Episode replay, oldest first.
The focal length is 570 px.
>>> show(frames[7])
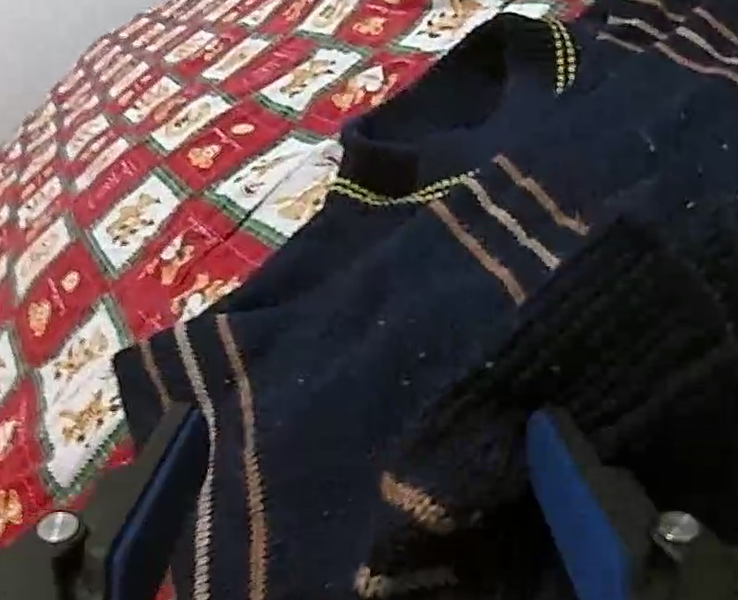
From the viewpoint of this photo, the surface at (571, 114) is 0.243 metres away.
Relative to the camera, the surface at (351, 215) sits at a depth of 0.278 metres.
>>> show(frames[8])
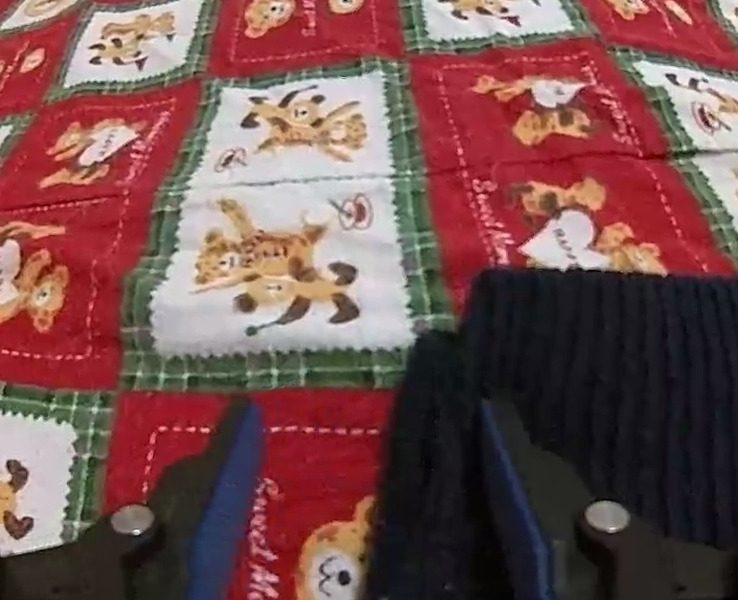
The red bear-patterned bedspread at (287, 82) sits 0.233 metres from the camera.
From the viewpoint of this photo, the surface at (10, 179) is 0.213 metres away.
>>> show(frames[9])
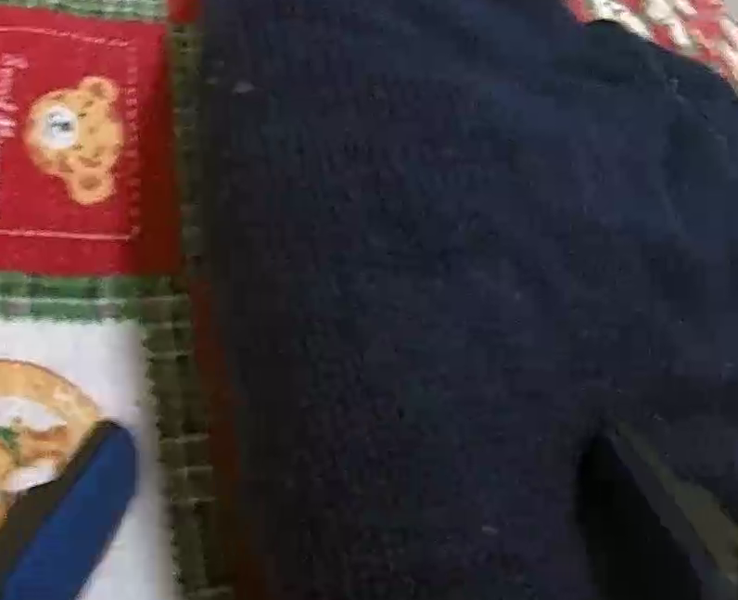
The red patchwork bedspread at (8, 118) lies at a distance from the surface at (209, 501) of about 0.111 metres.
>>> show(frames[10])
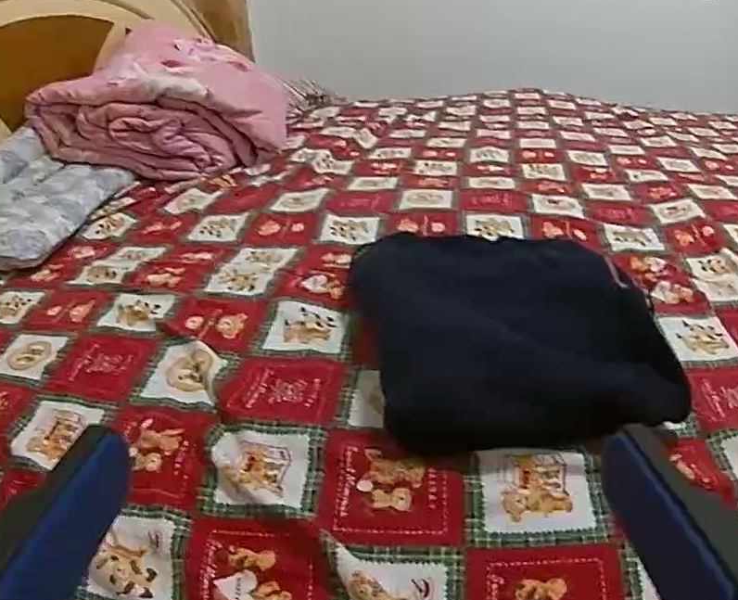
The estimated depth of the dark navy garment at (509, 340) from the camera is 0.407 metres.
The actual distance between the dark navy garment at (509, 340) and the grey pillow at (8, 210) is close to 0.786 metres.
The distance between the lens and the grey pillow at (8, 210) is 0.768 metres.
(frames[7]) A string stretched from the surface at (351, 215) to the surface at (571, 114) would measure 0.118 metres.
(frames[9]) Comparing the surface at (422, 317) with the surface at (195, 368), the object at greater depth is the surface at (195, 368).
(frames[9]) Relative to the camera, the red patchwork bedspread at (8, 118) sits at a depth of 0.124 metres.
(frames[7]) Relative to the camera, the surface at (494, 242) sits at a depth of 0.218 metres.
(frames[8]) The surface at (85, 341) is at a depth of 0.159 metres.
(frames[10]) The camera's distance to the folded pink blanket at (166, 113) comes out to 0.973 metres.
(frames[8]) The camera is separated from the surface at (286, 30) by 0.256 metres.
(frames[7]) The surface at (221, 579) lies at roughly 0.150 metres from the camera.
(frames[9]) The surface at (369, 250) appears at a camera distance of 0.096 metres.
